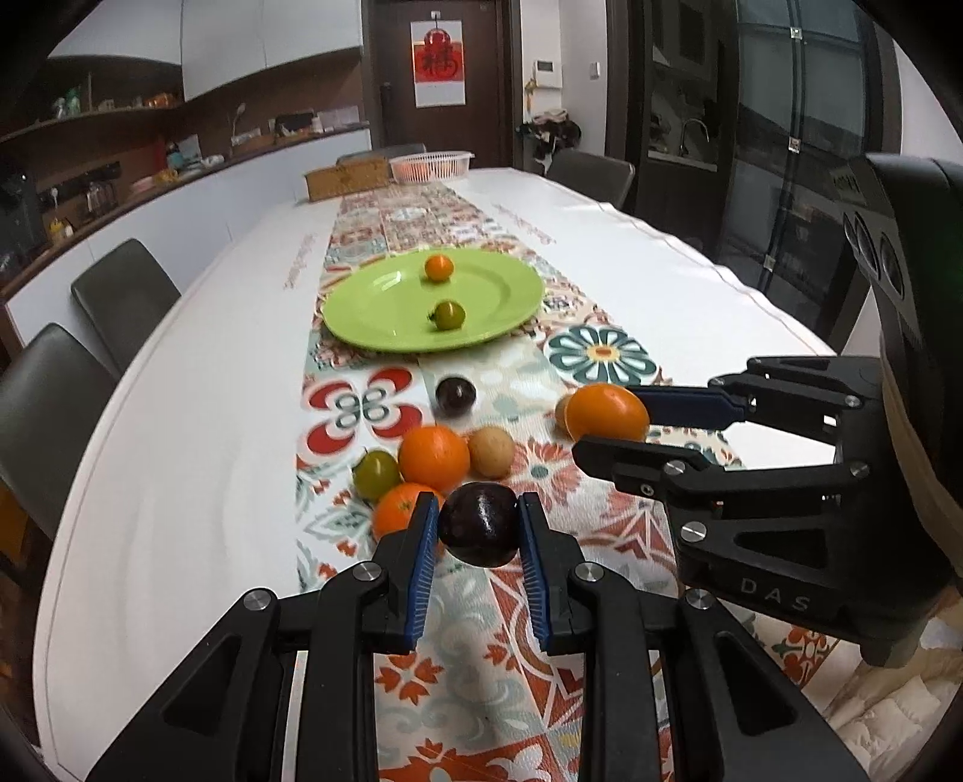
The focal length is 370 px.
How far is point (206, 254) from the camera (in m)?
1.259
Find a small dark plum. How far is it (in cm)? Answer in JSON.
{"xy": [479, 533], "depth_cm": 10.9}
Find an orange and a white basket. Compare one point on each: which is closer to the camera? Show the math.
Orange: at (433, 455), depth ≈ 18.7 cm
White basket: at (429, 166), depth ≈ 91.0 cm
Comparison: 18.7 < 91.0
Closer to the camera: orange
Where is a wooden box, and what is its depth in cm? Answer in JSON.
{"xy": [366, 175], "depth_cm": 90.8}
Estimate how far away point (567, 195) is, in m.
0.771
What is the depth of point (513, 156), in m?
2.050
